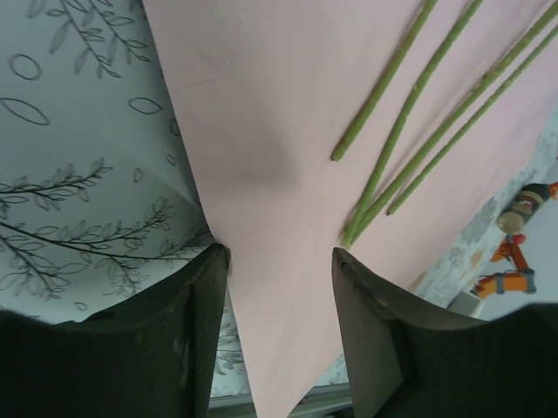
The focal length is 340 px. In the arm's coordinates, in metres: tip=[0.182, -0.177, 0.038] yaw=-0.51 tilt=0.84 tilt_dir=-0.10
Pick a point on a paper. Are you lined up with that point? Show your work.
Paper: at (268, 77)
Where the gripper would land if lowered vertically: (244, 230)
Offset right in the picture ≈ 0.017 m
Offset up in the picture ≈ 0.067 m
Picture right, in the arm's axes = (cos(yaw), sin(yaw)) = (cos(-0.51), sin(-0.51)) = (0.873, -0.488)
Picture up, in the arm's axes = (-sin(yaw), cos(yaw)) = (0.488, 0.873)
Move = offset right × picture right + offset up × picture up = 0.017 × (0.873, -0.488) + 0.067 × (0.488, 0.873) = (0.048, 0.050) m
Target = tip + move = (0.182, -0.177) + (0.048, 0.050) = (0.230, -0.127) m
Length of the move = √(0.048² + 0.050²) = 0.069 m
Lined up (within 0.02 m)? 0.069 ≥ 0.02, so no
